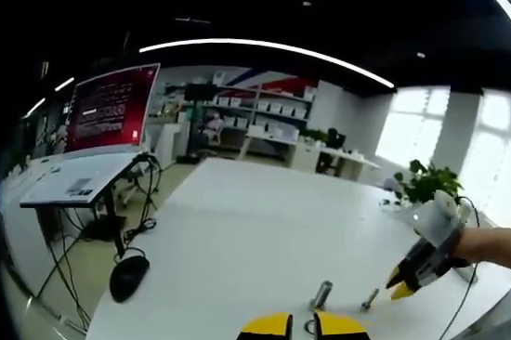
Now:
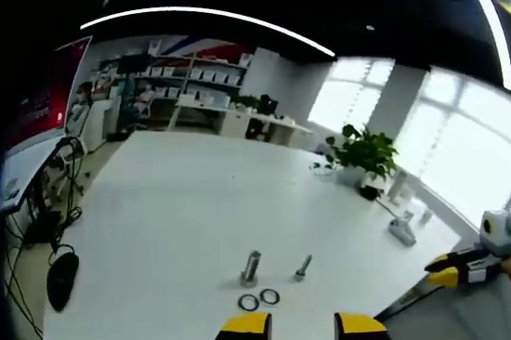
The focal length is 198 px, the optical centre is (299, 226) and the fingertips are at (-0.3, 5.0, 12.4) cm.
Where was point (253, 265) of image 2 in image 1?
[324, 293]
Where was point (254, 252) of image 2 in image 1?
[325, 281]
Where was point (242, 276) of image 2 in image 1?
[312, 303]
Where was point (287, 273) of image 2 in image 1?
[353, 304]
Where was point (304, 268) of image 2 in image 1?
[370, 300]
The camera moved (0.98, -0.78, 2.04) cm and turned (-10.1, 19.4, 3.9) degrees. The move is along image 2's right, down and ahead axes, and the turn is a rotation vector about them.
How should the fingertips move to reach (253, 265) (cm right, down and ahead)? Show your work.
Same point in image 1: (324, 293)
Lens distortion: small
With the camera's turn undone = (324, 293) rotated by (10.1, -19.4, -3.9) degrees = (260, 257)
Shift in y = 257 - 265 = -8 px, too small to triangulate
Estimated depth ~ 30.5 cm
Right of the camera ~ -7.4 cm
Down from the camera ~ 6.1 cm
Offset = (right, down, depth) - fingertips = (-7.4, 6.1, 30.5) - (-0.3, 5.0, 12.4) = (-7.1, 1.1, 18.1) cm
Between the fingers? no
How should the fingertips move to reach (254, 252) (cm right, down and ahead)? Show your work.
Same point in image 1: (325, 281)
Lens distortion: small
With the camera's turn undone = (325, 281) rotated by (10.1, -19.4, -3.9) degrees = (260, 245)
Shift in y = 245 - 252 = -7 px, too small to triangulate
Estimated depth ~ 30.2 cm
Right of the camera ~ -7.1 cm
Down from the camera ~ 4.0 cm
Offset = (right, down, depth) - fingertips = (-7.1, 4.0, 30.2) - (-0.3, 5.0, 12.4) = (-6.8, -1.0, 17.8) cm
Between the fingers? no
